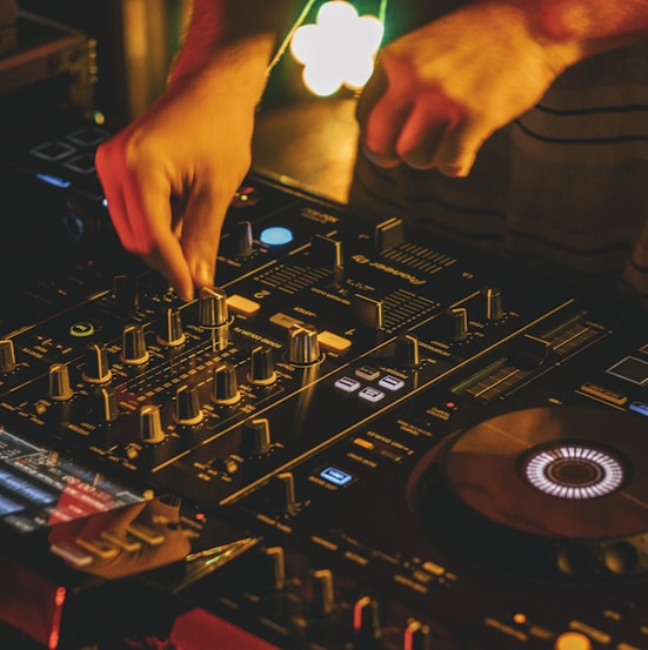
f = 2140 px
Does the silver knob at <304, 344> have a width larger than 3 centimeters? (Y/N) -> N
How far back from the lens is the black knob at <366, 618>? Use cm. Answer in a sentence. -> In this image, the depth of the black knob at <366, 618> is roughly 95.3 centimeters.
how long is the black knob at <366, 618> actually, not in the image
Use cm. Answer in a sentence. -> In the real world, the longest dimension of the black knob at <366, 618> is about 1.9 centimeters.
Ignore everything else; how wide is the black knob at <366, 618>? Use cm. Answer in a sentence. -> Edge to edge, the black knob at <366, 618> spans 1.2 centimeters.
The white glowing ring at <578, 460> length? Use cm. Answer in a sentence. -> Taking its longest dimension, the white glowing ring at <578, 460> measures about 4.8 centimeters.
